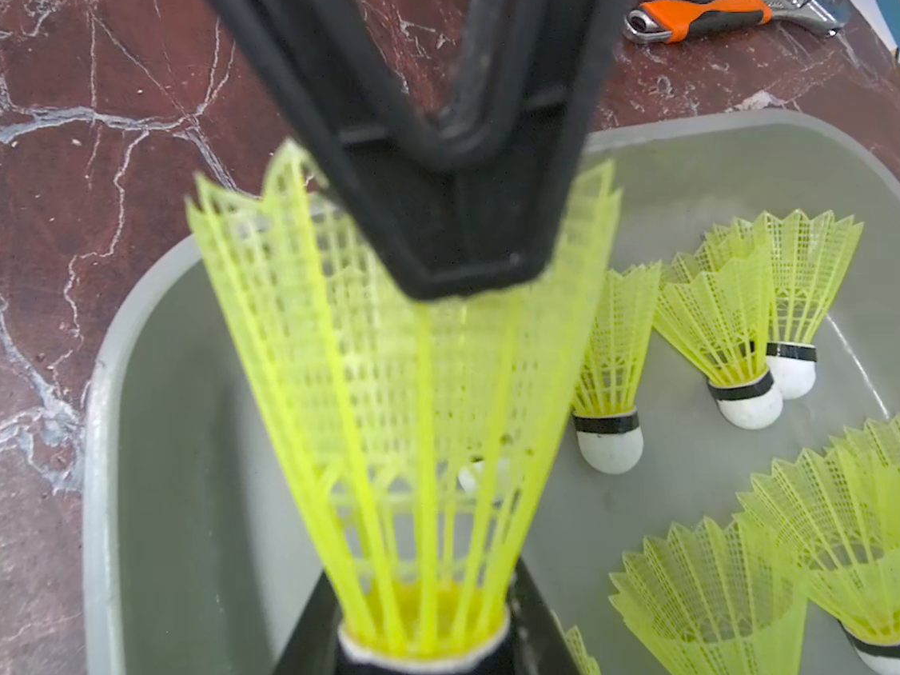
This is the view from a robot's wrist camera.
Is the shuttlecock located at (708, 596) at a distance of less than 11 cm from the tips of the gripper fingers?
No.

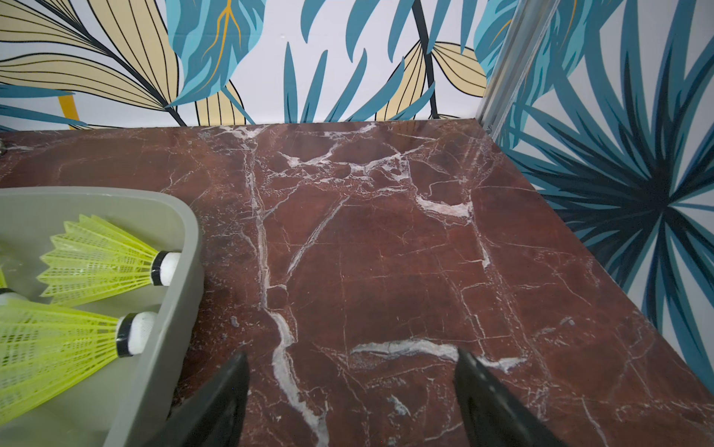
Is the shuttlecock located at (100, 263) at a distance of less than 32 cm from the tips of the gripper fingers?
Yes.

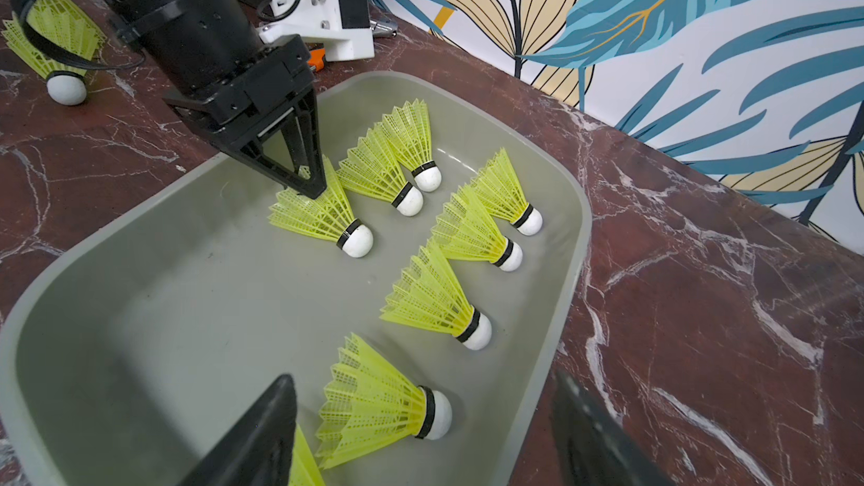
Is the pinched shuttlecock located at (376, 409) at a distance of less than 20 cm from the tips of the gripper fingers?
Yes.

